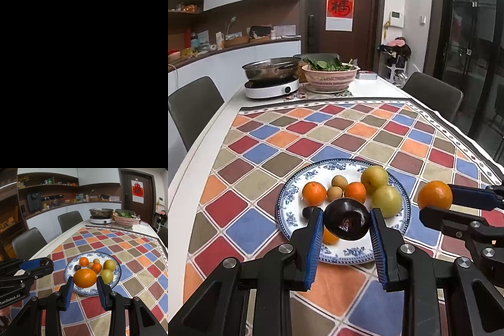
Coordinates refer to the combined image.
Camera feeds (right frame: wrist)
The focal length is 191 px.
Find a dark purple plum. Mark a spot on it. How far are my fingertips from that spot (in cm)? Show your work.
Where the fingertips would meet: at (346, 214), depth: about 13.1 cm
Dark purple plum: at (346, 219), depth: about 10.9 cm
Forward = object depth - fingertip depth = 10.9 - 13.1 = -2.2 cm
Right of the fingertips: about 0.1 cm
Down from the fingertips: about -0.2 cm
Straight-line distance = sqrt(forward^2 + right^2 + down^2) = sqrt((-2.2)^2 + 0.1^2 + (-0.2)^2) = 2.2 cm
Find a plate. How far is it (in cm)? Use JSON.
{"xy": [286, 218], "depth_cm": 27.2}
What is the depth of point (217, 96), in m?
0.781
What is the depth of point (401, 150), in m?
0.453
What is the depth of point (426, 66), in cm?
166.6
